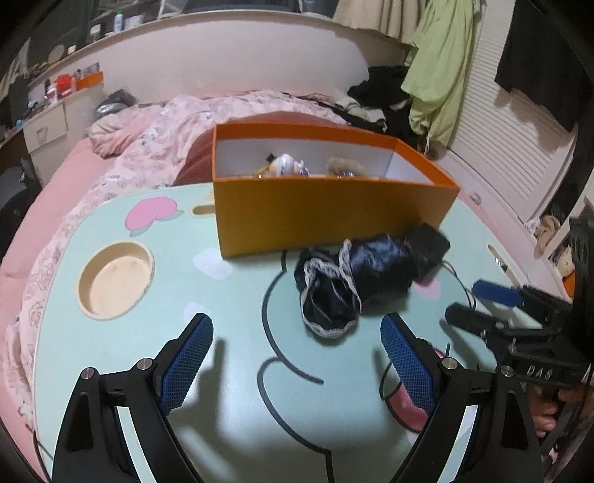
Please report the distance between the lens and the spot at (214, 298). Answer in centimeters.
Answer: 14.3
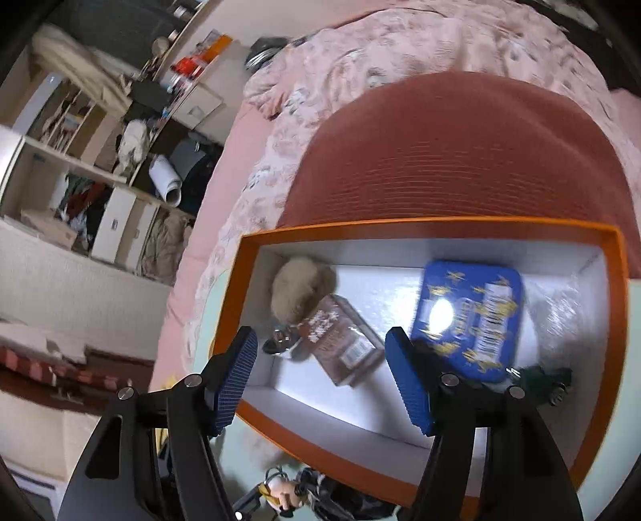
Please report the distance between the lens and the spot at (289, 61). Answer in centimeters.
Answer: 65.2
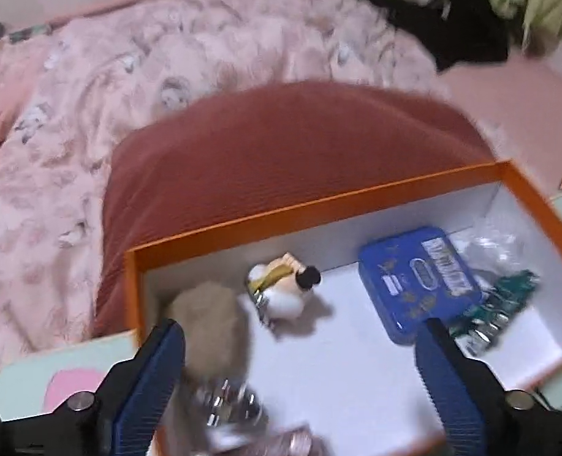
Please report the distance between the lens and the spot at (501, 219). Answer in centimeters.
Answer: 23.6
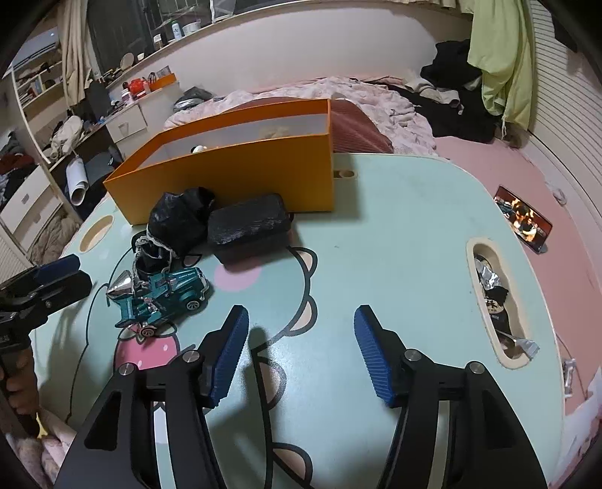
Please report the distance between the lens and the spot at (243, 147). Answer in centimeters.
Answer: 14.1
